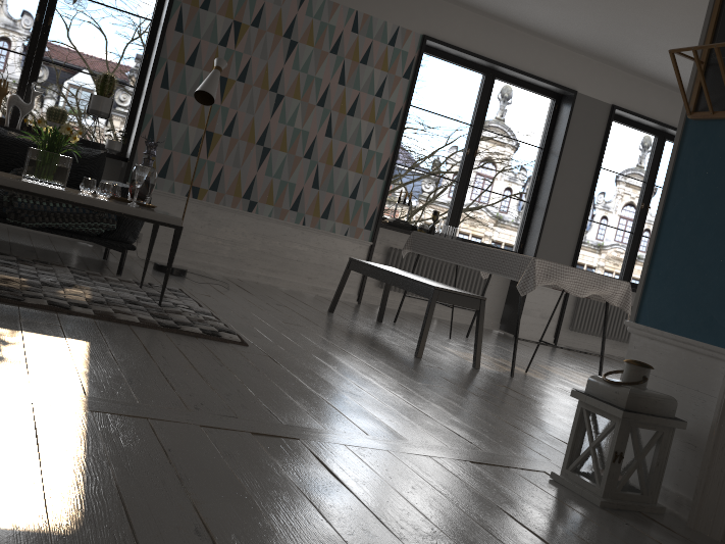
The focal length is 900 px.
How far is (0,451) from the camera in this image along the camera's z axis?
83.3 inches

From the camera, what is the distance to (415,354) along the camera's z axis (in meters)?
5.62

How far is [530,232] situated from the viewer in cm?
936

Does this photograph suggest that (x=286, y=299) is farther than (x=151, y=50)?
No

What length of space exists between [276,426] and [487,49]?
6546mm

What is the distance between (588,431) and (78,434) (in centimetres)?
165

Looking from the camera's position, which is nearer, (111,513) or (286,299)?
(111,513)

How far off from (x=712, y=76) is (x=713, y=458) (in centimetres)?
142

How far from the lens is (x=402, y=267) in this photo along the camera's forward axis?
351 inches

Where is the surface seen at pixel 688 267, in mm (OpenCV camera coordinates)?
(1193, -14, 3228)

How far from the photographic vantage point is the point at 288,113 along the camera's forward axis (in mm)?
8108

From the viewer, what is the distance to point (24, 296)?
4209 mm

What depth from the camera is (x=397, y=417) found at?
3579 millimetres

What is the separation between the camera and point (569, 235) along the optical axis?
9383mm

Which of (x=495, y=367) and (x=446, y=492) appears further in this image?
(x=495, y=367)

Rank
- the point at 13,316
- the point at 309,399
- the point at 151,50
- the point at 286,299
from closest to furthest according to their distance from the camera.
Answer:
the point at 309,399 → the point at 13,316 → the point at 286,299 → the point at 151,50

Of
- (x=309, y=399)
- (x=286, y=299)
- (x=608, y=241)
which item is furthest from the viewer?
(x=608, y=241)

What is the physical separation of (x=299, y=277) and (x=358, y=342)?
2772mm

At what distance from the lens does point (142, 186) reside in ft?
17.5

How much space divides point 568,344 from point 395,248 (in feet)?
7.92

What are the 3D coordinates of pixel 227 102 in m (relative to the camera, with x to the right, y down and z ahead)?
(-1.17, -1.47, 7.90)

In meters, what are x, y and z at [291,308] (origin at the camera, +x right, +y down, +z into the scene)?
(-0.52, 0.27, 6.66)

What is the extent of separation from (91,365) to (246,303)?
3104 millimetres
